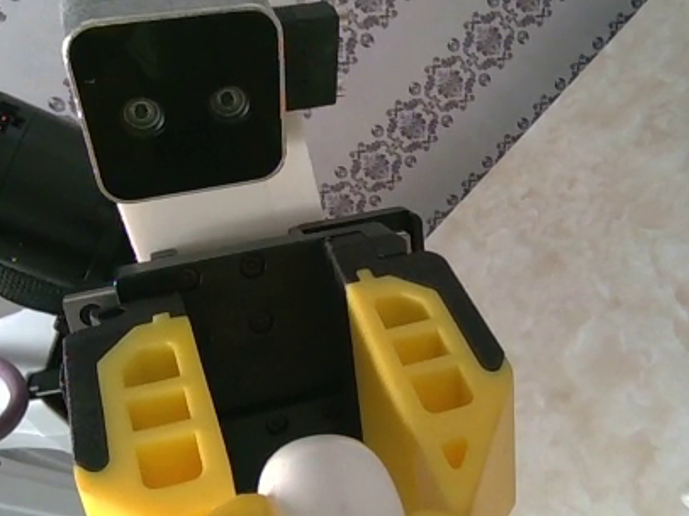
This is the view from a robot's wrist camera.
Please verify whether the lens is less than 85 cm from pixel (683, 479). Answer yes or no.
Yes.
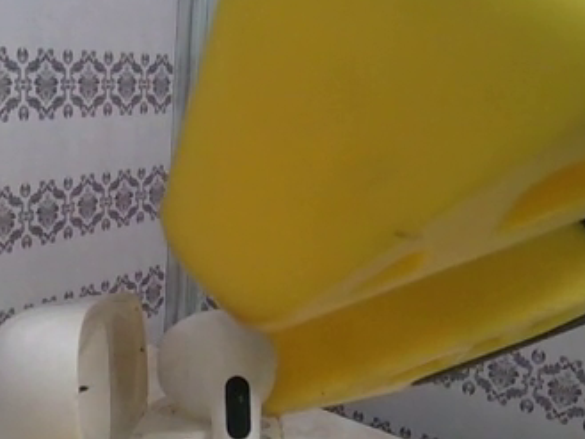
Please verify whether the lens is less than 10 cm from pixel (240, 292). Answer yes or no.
Yes.
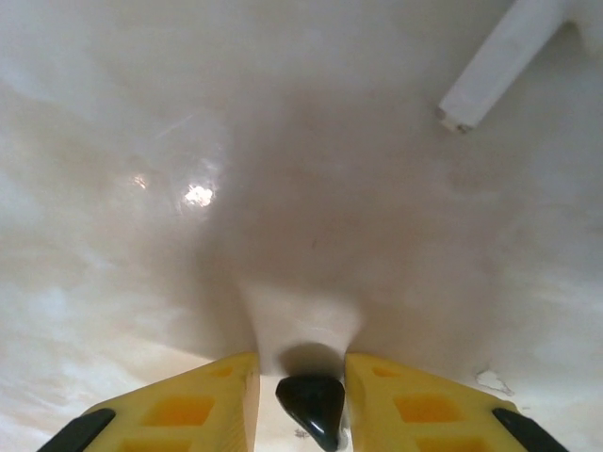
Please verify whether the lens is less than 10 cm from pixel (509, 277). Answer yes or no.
Yes.
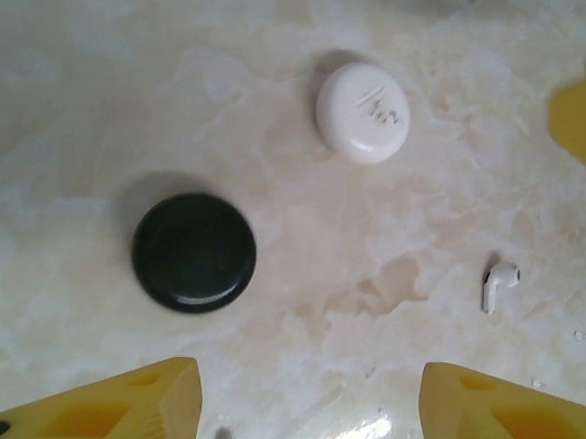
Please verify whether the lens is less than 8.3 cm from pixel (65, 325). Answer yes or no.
No.
